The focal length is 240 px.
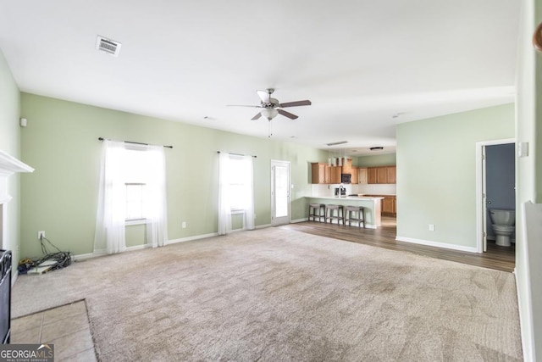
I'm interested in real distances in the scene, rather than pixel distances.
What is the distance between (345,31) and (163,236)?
191 inches

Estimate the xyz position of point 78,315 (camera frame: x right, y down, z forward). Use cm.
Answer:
(-196, 137, 242)

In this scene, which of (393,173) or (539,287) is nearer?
(539,287)

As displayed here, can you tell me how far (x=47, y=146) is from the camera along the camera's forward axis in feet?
12.9

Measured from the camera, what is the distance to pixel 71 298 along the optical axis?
109 inches

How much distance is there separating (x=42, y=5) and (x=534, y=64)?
3500mm

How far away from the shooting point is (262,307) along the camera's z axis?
2.54 metres

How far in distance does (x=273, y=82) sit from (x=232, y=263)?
2.89m

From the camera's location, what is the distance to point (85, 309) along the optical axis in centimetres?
253

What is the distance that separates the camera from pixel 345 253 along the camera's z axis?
4465 mm

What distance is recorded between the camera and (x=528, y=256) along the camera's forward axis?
1205 millimetres

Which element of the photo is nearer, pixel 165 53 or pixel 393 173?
pixel 165 53

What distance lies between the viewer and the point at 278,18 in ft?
6.91

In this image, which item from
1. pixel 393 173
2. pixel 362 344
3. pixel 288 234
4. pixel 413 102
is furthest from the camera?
pixel 393 173

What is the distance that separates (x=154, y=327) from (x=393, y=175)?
10.3 meters

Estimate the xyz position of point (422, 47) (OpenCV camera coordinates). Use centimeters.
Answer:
(161, -142, 254)

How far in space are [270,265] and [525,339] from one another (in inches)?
111

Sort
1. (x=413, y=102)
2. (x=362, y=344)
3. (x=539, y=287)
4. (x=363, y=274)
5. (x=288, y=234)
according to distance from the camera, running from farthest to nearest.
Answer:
(x=288, y=234), (x=413, y=102), (x=363, y=274), (x=362, y=344), (x=539, y=287)

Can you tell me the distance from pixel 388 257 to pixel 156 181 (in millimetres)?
4773

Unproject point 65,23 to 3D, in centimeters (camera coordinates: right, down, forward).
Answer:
(-187, -144, 217)

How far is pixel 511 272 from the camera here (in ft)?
11.4

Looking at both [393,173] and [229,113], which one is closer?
[229,113]

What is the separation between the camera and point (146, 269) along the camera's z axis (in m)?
3.69
